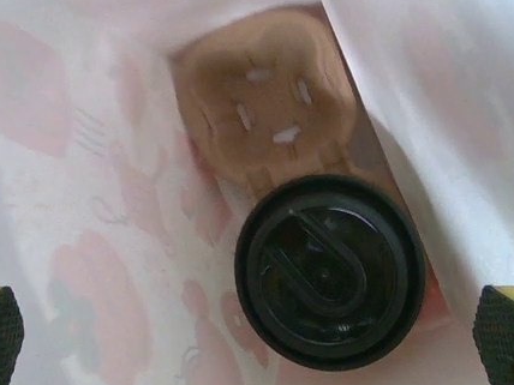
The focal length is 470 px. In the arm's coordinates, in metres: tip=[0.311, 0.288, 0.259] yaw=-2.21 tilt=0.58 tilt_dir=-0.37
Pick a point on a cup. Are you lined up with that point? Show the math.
Cup: pixel (330, 271)
Where the gripper would land: (293, 237)
Error right in the image ≈ 0.017 m
Error up in the image ≈ -0.014 m
Image right, in the arm's axes = (cos(yaw), sin(yaw)) = (cos(-2.21), sin(-2.21)) = (-0.597, -0.803)
Image up, in the arm's axes = (-sin(yaw), cos(yaw)) = (0.803, -0.597)
Move = error right × image right + error up × image up = 0.017 × (-0.597, -0.803) + (-0.014) × (0.803, -0.597) = (-0.021, -0.005) m
Goal = tip + move = (0.311, 0.288) + (-0.021, -0.005) = (0.290, 0.283) m
Distance to move = √((-0.021)² + (-0.005)²) = 0.022 m
Lined up (within 0.02 m)? 0.022 ≥ 0.02, so no
